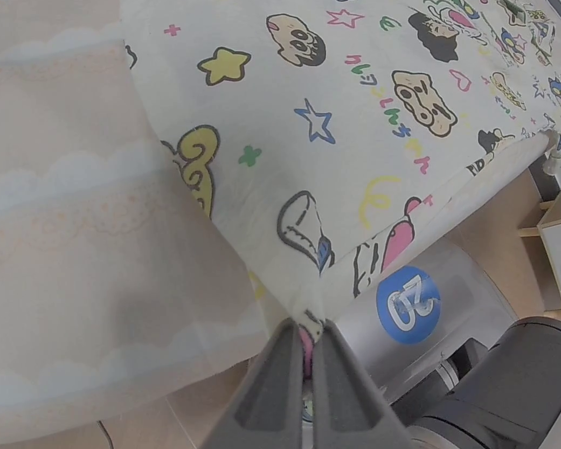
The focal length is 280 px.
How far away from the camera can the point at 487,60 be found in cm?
18.5

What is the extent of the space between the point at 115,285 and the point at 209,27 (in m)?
0.128

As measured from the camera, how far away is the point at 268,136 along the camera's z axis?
0.353 feet

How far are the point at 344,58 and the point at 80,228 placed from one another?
155mm

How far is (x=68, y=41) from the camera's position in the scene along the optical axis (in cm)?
10.2

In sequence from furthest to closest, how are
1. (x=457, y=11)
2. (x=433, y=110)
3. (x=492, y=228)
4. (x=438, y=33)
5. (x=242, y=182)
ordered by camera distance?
1. (x=492, y=228)
2. (x=457, y=11)
3. (x=438, y=33)
4. (x=433, y=110)
5. (x=242, y=182)

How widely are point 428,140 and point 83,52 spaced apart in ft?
0.615

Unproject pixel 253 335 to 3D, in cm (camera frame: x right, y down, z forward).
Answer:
(-1.1, 4.5, 11.2)

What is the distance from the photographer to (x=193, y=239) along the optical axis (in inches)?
4.22

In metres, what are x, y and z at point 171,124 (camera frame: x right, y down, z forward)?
(-0.046, -0.040, 0.108)

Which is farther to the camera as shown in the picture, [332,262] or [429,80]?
[429,80]

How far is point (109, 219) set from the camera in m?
0.099

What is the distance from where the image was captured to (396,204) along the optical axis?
123 millimetres

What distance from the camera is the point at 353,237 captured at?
0.112 metres

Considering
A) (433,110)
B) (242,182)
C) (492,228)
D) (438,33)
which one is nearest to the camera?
(242,182)

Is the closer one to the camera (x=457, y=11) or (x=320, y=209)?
(x=320, y=209)

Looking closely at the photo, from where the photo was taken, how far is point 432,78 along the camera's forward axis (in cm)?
15.5

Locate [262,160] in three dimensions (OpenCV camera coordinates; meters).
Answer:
(-0.007, -0.024, 0.102)

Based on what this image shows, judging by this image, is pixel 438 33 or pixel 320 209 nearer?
pixel 320 209

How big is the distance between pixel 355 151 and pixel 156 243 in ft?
0.313

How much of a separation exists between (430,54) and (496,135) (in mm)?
77

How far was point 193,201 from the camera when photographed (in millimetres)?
109

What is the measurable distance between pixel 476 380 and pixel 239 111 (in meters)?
0.288
